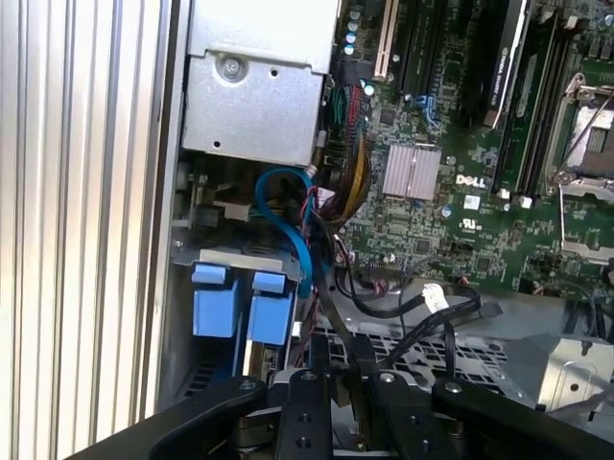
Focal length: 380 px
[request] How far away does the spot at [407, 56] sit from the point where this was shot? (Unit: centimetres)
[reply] about 30.3 centimetres
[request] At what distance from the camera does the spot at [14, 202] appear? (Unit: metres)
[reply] about 0.353 metres
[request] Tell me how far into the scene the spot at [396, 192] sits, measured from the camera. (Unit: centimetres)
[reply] about 31.9 centimetres
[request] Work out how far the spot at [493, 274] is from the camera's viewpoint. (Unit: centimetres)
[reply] about 34.3 centimetres
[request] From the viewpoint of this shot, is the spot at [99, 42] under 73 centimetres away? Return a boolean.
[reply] true
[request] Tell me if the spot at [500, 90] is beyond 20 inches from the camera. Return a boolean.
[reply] false
